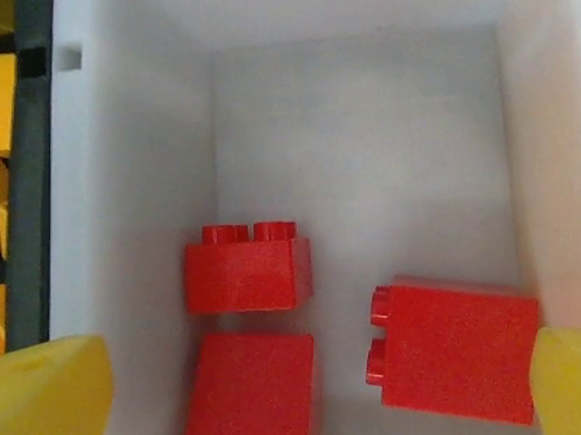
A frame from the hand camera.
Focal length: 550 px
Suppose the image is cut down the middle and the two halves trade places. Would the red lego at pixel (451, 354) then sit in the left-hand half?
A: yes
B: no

A

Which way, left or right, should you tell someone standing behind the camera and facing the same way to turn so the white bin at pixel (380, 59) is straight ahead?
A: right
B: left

A

